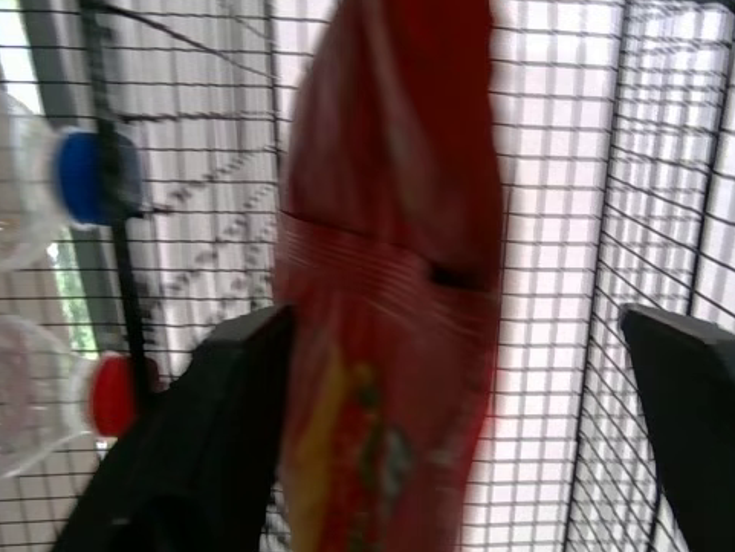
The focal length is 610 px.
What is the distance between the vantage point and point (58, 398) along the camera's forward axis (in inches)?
8.53

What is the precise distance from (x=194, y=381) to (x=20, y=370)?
16.8cm

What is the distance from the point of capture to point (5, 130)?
0.665 ft

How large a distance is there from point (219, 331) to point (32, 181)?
150 millimetres

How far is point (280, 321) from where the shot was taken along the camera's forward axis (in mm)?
107

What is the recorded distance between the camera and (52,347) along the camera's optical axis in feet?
0.731

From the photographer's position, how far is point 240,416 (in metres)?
0.076

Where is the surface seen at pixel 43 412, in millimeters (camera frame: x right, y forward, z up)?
(-112, 215, -47)

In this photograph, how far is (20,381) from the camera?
211mm

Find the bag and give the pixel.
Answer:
(388, 355)

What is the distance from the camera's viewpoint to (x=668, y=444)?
0.284 ft

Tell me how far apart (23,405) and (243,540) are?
170mm

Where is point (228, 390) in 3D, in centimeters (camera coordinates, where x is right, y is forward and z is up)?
(-1.7, 7.4, -1.4)

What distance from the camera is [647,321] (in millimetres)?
95

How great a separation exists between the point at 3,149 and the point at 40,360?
72 mm
